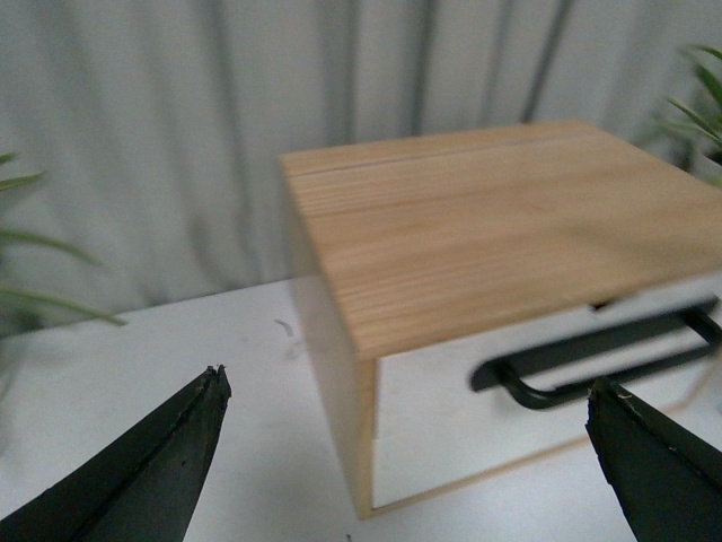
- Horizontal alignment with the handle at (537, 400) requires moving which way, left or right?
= right
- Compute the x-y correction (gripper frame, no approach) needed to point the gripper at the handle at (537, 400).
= right by 9.9 cm, down by 13.2 cm
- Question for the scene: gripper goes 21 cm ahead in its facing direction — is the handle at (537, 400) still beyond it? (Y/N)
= N
